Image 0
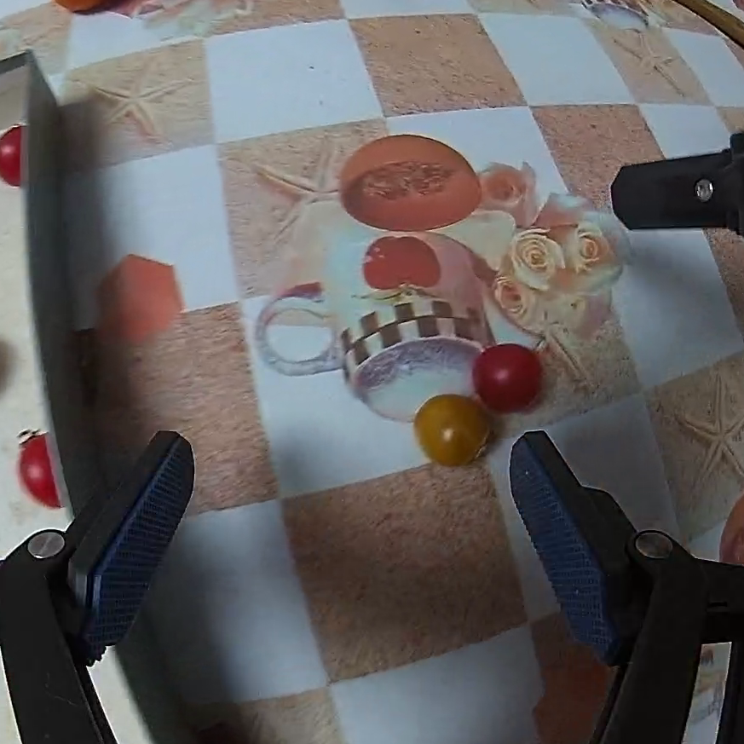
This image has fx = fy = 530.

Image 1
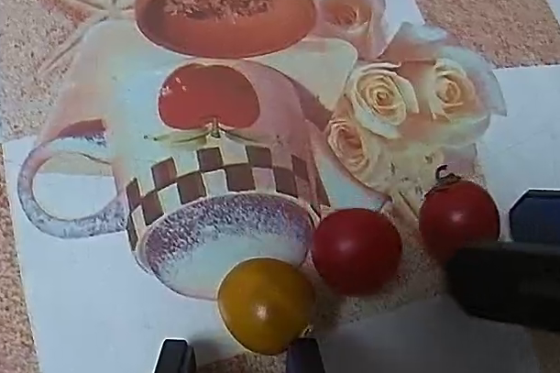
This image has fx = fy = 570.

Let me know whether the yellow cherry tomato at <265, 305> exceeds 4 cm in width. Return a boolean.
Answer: false
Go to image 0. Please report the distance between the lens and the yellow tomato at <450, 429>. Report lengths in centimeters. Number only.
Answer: 14.4
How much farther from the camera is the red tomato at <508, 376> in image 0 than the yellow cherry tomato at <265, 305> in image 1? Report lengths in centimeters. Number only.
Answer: 3.3
